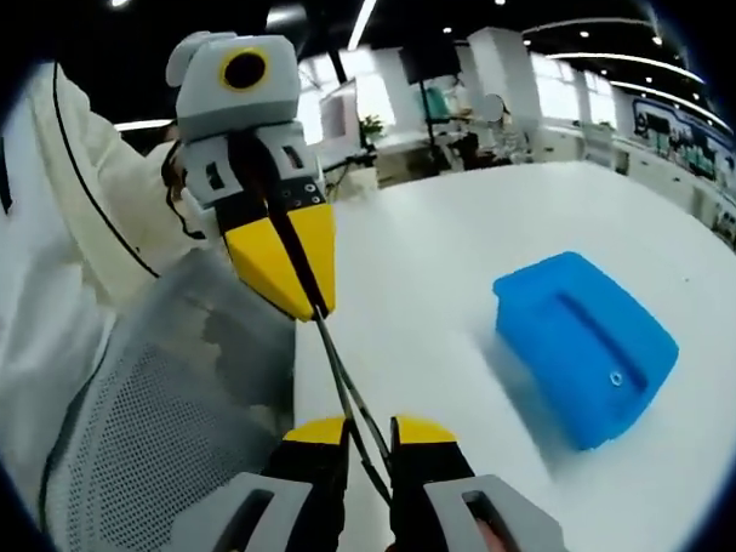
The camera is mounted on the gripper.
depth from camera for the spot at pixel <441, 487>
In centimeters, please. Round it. 5 cm
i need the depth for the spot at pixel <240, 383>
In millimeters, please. 209 mm
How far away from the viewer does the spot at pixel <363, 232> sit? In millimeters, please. 482 mm
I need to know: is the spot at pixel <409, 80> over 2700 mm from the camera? no
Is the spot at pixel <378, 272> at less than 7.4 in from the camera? no
